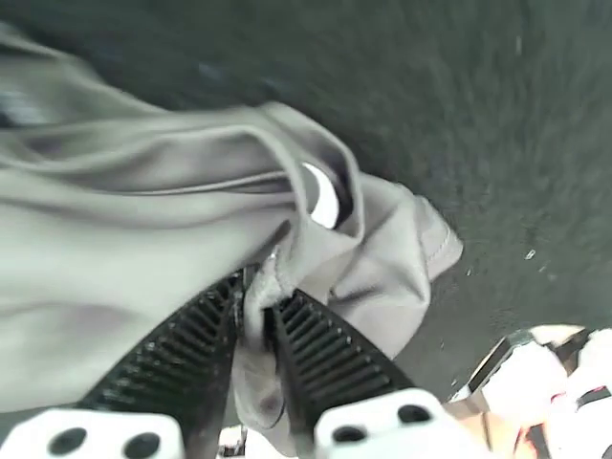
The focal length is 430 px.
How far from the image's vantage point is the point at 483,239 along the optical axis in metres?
0.167

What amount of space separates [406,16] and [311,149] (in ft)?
0.146

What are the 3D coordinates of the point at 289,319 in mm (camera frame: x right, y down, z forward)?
(-1, 25, 114)

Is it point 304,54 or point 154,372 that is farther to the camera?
point 304,54

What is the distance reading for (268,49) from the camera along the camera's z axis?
0.406 ft

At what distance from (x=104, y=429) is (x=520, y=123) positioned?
13.7 centimetres

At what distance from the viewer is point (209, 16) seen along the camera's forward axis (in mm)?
119

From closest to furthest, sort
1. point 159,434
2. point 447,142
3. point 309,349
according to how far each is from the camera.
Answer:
point 159,434, point 309,349, point 447,142

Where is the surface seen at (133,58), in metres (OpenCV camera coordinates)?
(-0.046, -0.047, 0.125)

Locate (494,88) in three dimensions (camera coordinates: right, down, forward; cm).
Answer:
(6.0, -4.0, 13.0)

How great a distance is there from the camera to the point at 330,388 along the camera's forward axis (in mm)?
88

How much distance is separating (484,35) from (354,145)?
47 mm

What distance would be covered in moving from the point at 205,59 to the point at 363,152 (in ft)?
0.184

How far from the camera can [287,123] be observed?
0.129 metres

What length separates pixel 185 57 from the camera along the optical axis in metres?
0.125

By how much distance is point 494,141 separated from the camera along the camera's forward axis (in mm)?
140

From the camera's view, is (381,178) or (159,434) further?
(381,178)

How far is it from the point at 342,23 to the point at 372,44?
0.41 inches

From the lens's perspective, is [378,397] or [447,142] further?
[447,142]

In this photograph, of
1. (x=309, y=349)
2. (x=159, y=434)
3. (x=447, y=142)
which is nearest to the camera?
(x=159, y=434)

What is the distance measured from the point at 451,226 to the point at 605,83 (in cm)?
6.4

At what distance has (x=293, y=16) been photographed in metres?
0.119

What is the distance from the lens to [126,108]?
4.86 inches
